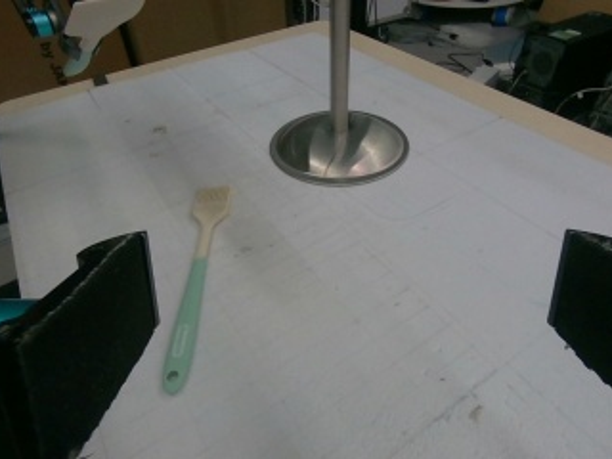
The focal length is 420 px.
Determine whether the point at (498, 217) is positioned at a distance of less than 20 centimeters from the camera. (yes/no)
no
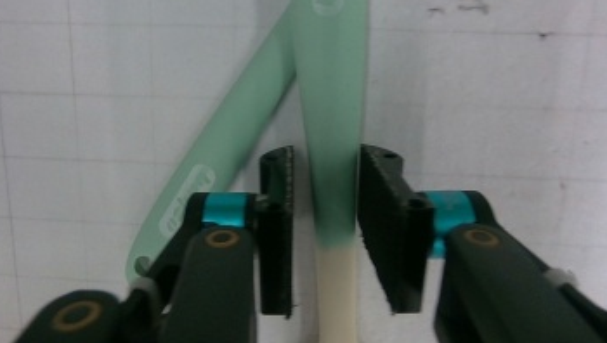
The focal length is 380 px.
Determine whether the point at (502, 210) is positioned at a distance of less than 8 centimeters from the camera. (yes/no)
no
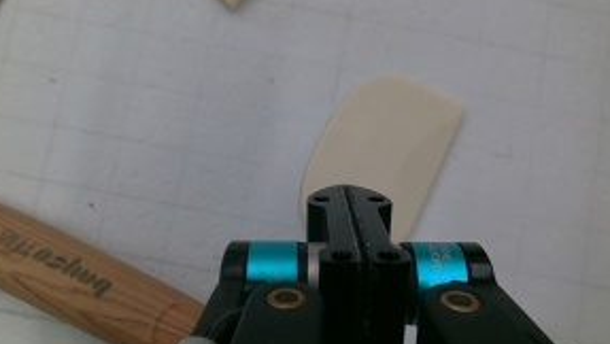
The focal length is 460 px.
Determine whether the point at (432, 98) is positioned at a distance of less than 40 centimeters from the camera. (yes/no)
yes
